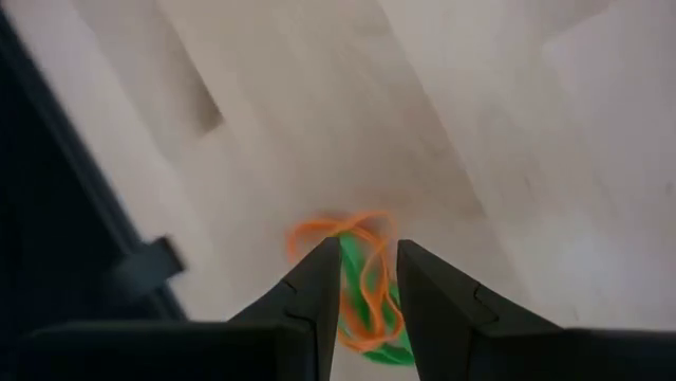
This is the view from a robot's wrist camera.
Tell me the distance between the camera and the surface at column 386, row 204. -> about 164 mm
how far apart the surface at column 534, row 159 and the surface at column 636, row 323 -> about 83 mm
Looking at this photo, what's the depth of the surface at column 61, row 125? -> about 206 mm
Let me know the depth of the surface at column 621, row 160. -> about 134 mm
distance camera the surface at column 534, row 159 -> about 142 mm
